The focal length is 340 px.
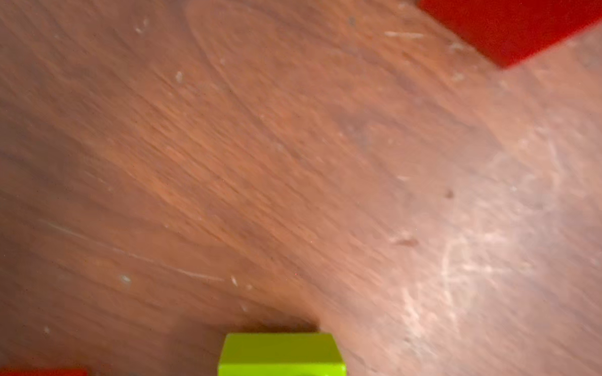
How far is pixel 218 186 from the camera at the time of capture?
0.104 m

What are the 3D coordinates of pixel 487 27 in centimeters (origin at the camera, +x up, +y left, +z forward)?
(3.8, -4.7, 9.5)

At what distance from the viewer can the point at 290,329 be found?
0.106 m

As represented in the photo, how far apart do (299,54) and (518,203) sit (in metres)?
0.078

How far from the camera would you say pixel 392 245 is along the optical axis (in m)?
0.107

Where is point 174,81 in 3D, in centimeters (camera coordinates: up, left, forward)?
(2.9, 3.7, 10.3)

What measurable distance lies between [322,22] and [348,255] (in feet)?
0.212

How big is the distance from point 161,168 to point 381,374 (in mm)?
94

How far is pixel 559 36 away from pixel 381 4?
0.145 feet

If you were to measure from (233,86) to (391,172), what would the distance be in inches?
2.08

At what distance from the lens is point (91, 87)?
4.02 inches

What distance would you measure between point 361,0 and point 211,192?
67 mm

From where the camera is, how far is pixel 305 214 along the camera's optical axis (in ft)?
0.346

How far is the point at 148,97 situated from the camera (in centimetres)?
10.3

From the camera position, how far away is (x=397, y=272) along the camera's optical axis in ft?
0.351

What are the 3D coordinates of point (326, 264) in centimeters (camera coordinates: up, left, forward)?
(-2.3, -0.8, 10.6)

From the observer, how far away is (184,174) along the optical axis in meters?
0.104

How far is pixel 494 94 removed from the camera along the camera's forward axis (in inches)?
4.19
